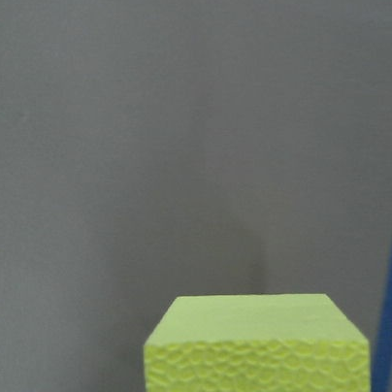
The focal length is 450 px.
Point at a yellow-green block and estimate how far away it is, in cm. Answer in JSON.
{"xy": [256, 348], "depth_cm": 12.5}
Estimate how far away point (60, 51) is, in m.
0.232
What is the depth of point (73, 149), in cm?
22.9
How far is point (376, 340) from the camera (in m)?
0.219
